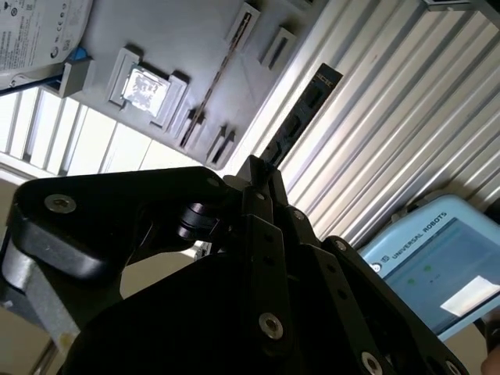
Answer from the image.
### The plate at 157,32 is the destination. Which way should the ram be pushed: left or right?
Left.

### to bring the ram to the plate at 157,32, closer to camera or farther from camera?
Farther.

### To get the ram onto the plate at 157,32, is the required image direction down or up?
Up.

